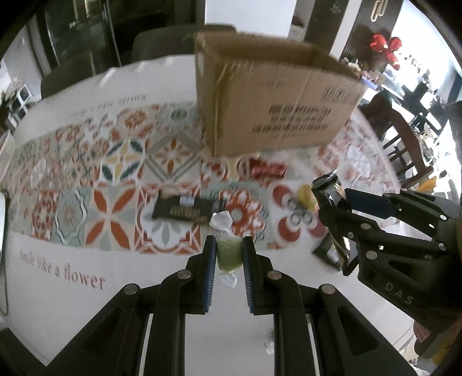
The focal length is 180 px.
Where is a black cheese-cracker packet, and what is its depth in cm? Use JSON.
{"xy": [190, 208], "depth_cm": 21.5}
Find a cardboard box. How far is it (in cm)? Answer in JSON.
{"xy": [267, 93], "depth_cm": 16.4}
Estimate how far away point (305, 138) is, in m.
0.260
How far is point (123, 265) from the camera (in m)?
0.186
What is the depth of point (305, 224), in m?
0.229
